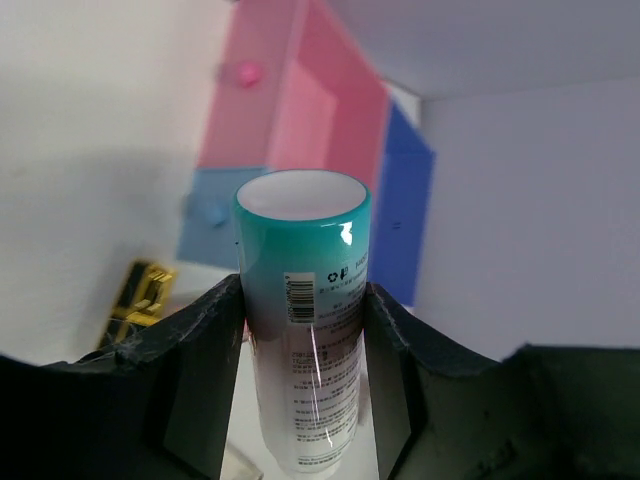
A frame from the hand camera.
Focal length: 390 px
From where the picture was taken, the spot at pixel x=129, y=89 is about 26 cm away.
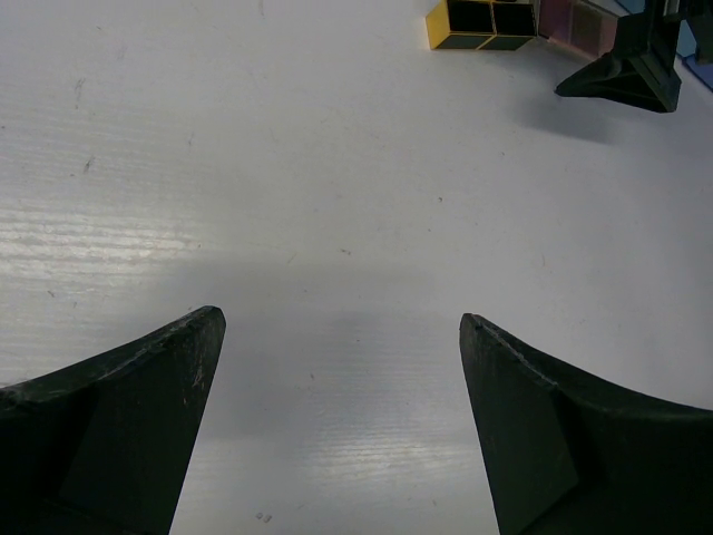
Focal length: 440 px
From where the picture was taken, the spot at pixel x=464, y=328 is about 15 cm away.
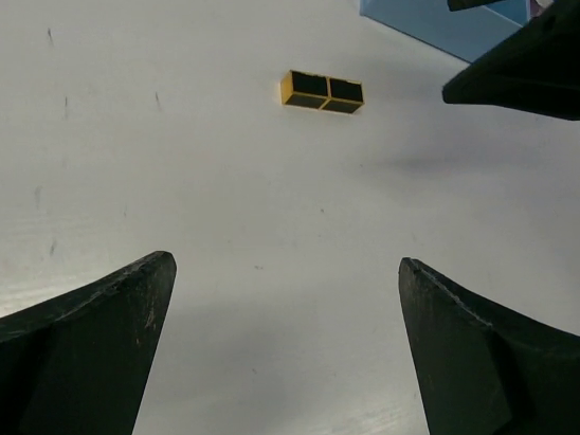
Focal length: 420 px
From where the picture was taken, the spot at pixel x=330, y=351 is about 34 cm away.
